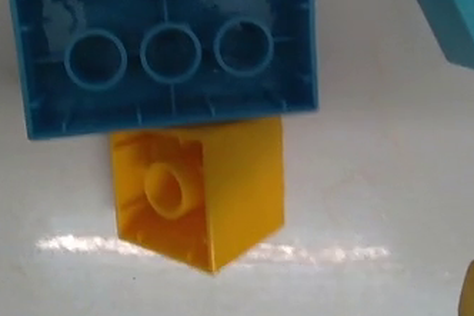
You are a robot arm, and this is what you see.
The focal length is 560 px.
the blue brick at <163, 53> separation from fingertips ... 0.051 m
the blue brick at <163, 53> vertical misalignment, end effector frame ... 0.025 m up
